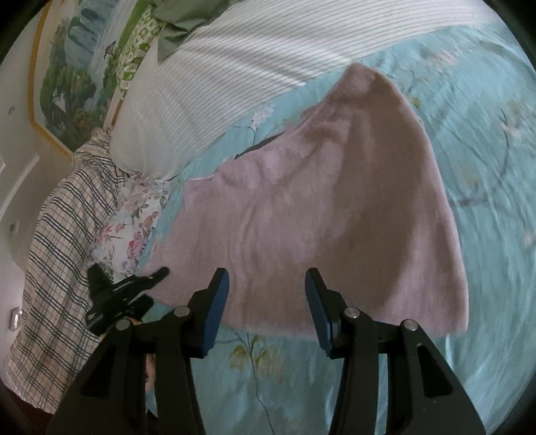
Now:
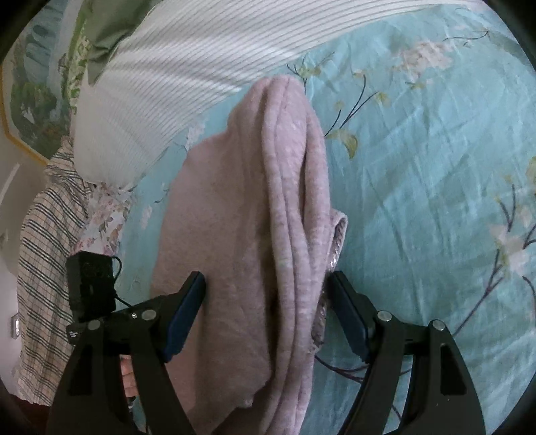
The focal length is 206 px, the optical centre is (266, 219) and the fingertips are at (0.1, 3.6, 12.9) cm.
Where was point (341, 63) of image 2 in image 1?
[394, 66]
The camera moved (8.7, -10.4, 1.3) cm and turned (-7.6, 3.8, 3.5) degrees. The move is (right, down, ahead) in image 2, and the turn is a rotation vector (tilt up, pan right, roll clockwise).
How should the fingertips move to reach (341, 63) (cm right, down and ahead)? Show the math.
Same point in image 1: (394, 66)
Lens distortion: too large to triangulate
Depth by eye ~ 16.7 cm
Right of the camera ~ 8.2 cm
Down from the camera ~ -17.2 cm
From the fingertips = (right, down, depth) - fingertips = (8.2, -17.2, 16.7) - (0.1, 3.6, 12.9) = (8.1, -20.8, 3.8) cm
Between the fingers? no
